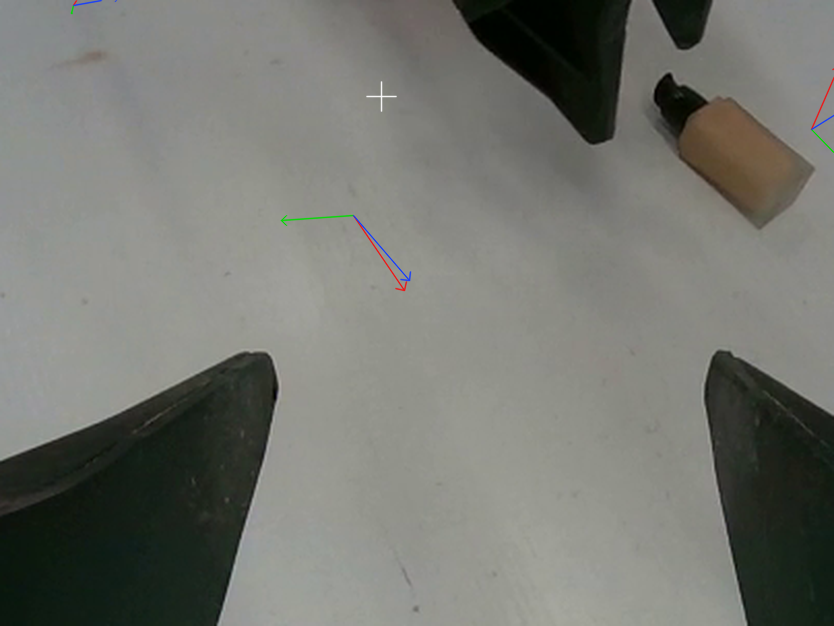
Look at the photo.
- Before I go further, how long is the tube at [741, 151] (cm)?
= 10.1
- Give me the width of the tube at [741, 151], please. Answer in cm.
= 4.2
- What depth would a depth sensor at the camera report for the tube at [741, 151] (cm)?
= 43.6
